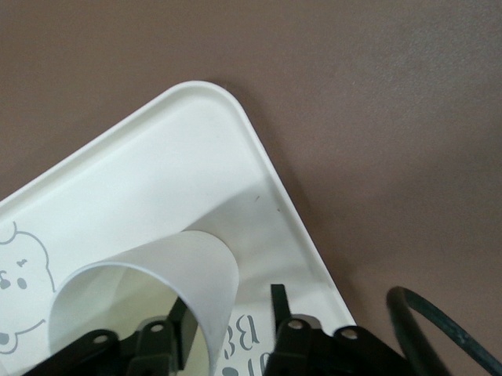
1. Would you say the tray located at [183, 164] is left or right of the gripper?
Left, that's it.
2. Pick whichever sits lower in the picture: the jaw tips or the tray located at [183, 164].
In the picture, the jaw tips appear lower than the tray located at [183, 164].
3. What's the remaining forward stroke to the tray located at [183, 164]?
40 mm or so.
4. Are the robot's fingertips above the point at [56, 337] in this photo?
Yes.
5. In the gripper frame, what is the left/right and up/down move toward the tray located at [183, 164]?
Move 33 mm left and 71 mm up.
